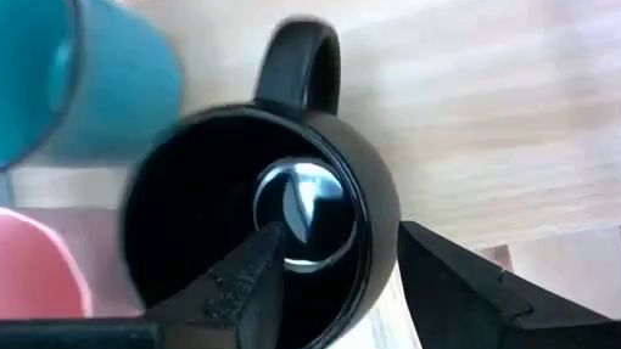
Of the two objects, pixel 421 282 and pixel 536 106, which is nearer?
pixel 421 282

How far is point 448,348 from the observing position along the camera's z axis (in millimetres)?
77

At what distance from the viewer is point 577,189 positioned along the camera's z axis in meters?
0.222

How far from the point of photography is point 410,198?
0.240 m

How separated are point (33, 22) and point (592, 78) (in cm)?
32.0

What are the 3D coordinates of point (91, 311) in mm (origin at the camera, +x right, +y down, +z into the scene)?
(-85, 54, 152)

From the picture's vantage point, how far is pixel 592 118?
8.69 inches

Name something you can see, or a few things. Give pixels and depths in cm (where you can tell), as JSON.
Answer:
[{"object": "black mug", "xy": [320, 219]}, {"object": "handle", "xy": [302, 58], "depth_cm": 14.5}]

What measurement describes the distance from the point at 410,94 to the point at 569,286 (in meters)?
0.144

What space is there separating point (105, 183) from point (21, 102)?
7.4cm

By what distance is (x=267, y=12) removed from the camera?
0.850 feet

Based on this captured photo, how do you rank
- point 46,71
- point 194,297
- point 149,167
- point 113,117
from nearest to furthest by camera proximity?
1. point 194,297
2. point 149,167
3. point 113,117
4. point 46,71

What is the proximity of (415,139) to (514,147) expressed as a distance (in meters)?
0.056

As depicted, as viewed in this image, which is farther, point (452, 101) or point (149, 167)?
point (452, 101)

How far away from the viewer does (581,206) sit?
0.221m

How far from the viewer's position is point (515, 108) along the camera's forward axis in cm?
22.9

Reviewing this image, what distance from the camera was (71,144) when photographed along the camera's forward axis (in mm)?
179

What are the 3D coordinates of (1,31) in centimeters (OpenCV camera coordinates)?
(-16.8, -7.8, 20.9)
